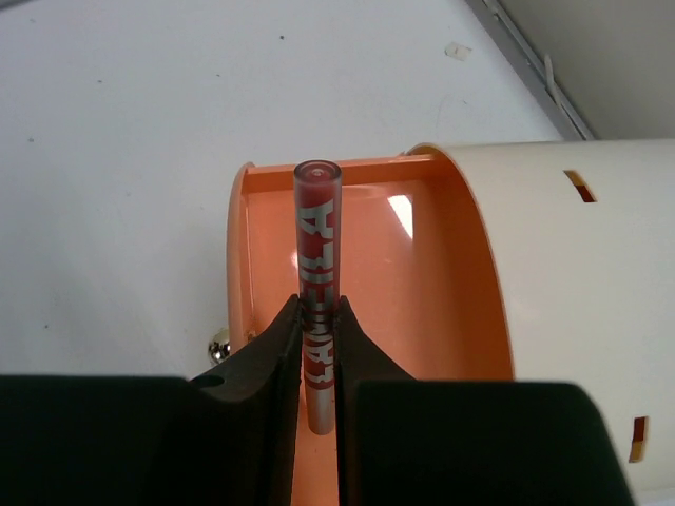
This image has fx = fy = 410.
* **camera range gap the point at (412, 229) over the cream cylinder at pixel (574, 285):** 3.0 inches
* **the point at (600, 376) z distance from camera:** 6.7 inches
* **nearer the camera, the point at (409, 182) or the point at (96, 19):** the point at (409, 182)
* **range to the point at (441, 256):** 9.7 inches
* **distance between the cream cylinder at pixel (574, 285) and the point at (441, 256):** 3.3 inches
